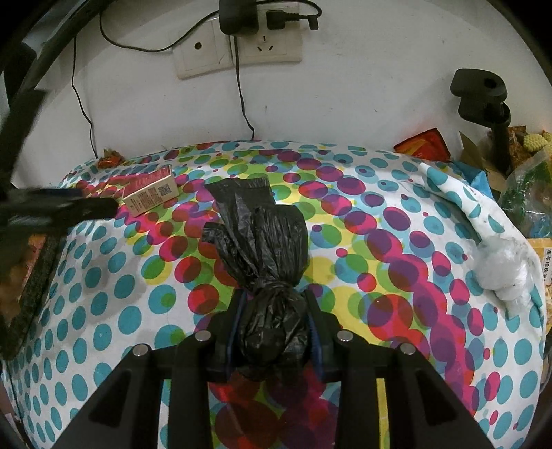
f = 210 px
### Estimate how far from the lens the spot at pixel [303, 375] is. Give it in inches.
3.8 inches

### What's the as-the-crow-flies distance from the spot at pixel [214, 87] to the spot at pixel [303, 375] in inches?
12.8 inches

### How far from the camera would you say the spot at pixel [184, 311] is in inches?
5.0 inches

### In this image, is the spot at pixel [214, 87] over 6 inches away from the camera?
yes

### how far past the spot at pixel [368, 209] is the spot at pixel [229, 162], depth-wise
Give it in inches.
3.0 inches

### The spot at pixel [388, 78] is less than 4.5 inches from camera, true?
no

